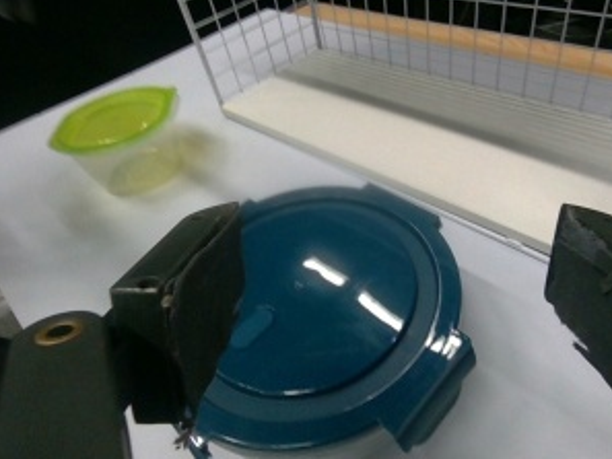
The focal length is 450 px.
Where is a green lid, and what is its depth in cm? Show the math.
Location: (114, 120)
Edge pixels: (52, 137), (175, 101)
Span in pixels = sqrt((175 - 52)**2 + (137 - 101)**2) = 128 px
Actual span ~ 10.4 cm
Distance from the camera = focal length * actual span / span in pixels = 450 * 10.4 / 128 = 36.6 cm
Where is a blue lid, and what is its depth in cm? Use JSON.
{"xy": [345, 330], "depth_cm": 19.0}
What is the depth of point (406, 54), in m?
0.53
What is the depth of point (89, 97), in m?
0.57
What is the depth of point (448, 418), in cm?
22.4
